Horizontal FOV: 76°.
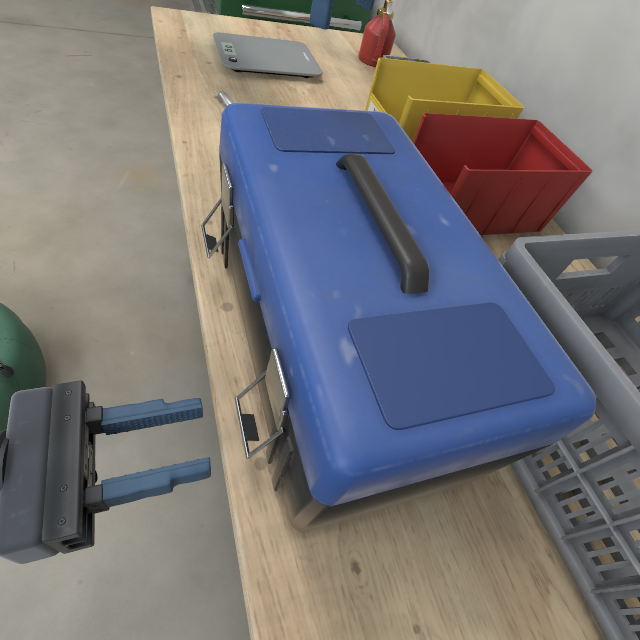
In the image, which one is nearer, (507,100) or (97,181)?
(507,100)

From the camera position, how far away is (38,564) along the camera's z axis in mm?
1018

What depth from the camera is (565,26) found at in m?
0.708

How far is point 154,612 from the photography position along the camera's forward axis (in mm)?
1007

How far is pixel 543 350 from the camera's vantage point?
298mm

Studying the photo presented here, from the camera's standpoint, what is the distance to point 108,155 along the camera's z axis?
2.027 metres

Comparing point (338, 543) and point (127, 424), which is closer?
point (127, 424)

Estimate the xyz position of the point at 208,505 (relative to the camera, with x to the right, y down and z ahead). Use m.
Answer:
(-0.318, 0.530, 1.174)

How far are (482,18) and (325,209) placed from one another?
0.837 metres

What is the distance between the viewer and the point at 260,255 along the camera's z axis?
1.067 feet

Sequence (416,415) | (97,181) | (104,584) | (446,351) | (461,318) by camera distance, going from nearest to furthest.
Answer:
(416,415) → (446,351) → (461,318) → (104,584) → (97,181)

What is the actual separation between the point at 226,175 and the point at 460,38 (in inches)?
33.41

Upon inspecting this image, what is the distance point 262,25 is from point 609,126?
851 mm

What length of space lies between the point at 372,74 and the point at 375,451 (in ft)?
3.382

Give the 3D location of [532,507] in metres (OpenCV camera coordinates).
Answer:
(0.214, 0.189, 0.414)

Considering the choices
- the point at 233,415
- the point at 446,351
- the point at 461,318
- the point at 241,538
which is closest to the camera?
the point at 446,351

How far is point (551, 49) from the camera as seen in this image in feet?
2.417

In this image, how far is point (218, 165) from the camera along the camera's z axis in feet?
2.146

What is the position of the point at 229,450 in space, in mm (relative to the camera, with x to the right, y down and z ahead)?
(-85, 123, 388)

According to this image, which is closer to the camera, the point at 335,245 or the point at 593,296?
the point at 335,245

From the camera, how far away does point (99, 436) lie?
1228 millimetres

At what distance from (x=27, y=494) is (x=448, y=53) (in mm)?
1155

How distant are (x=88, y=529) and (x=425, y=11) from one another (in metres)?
1.279
